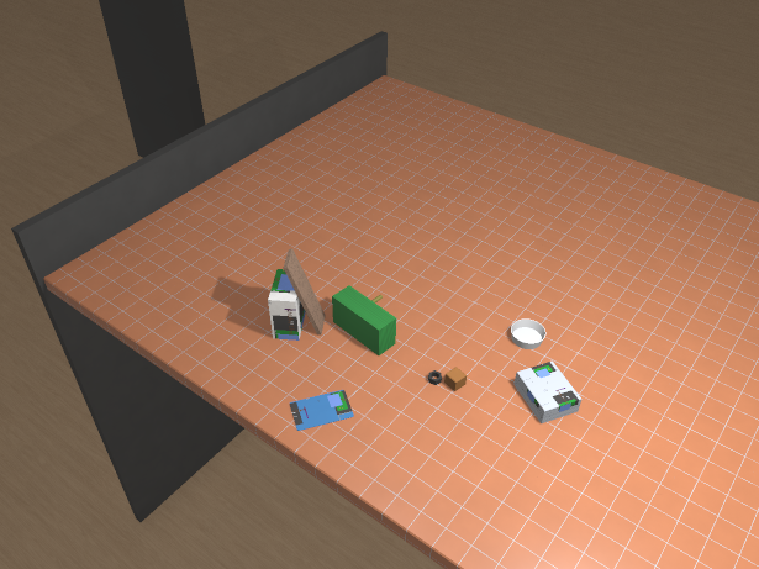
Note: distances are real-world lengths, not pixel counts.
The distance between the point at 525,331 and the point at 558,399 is 7 in.
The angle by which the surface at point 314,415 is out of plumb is 90 deg.
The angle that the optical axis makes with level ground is 42 deg.
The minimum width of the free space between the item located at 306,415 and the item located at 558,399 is 10 in.
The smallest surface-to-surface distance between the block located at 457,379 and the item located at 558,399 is 3 in.
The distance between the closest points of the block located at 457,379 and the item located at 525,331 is 5 in.
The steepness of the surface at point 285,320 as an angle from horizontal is 90 deg.
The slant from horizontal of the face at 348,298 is 1 deg.
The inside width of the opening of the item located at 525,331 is 2 in.
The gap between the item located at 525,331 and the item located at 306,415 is 11 in.
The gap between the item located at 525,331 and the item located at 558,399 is 2 in.
